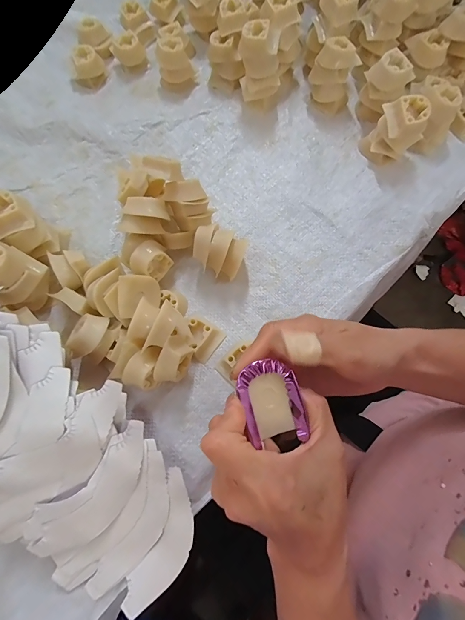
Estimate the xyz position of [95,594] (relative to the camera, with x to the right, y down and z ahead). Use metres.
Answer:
(-0.112, 0.234, 0.254)

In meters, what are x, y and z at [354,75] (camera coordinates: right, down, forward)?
(0.162, -0.311, 0.410)

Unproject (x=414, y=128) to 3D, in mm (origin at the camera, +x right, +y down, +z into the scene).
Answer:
(190, -190, 324)

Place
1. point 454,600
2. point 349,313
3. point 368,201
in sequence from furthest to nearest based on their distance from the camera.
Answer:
point 368,201 → point 349,313 → point 454,600

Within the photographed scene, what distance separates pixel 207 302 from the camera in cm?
33.1

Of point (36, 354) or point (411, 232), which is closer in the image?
point (36, 354)

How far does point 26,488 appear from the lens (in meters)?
0.233

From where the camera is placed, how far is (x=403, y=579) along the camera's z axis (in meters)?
0.202

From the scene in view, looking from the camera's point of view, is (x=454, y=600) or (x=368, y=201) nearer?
(x=454, y=600)

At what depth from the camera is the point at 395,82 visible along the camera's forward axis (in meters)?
0.339

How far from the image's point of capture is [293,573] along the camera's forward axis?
19.2 cm

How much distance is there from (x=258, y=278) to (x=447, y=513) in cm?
24.3

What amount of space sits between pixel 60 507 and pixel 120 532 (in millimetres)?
54

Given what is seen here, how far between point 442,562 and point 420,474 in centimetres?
6.8

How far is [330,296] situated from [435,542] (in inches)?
8.24

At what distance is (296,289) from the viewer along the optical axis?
1.082 feet

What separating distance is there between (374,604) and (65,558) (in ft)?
0.776

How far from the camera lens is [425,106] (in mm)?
317

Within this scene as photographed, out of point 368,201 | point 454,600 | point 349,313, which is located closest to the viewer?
point 454,600

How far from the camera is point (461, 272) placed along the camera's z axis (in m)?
1.064

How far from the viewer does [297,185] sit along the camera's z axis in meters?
0.367

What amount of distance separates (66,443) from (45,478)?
0.035 m

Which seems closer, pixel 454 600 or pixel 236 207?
pixel 454 600
